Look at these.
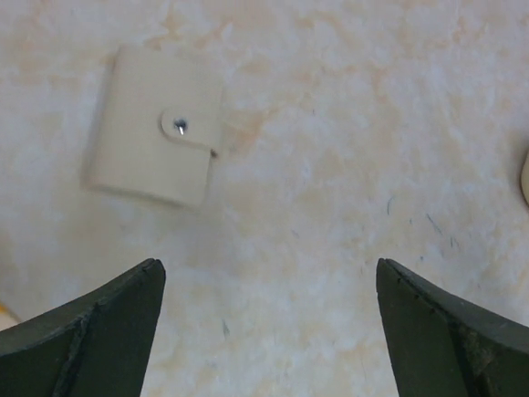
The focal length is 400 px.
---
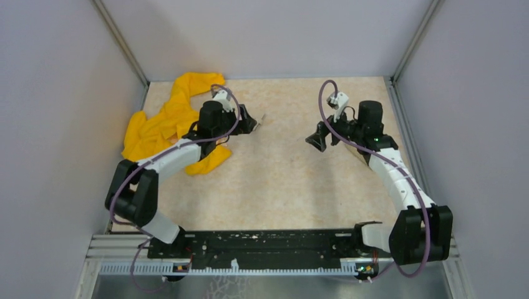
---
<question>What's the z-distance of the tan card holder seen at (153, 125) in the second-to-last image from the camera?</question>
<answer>Somewhere near 26.4cm.</answer>
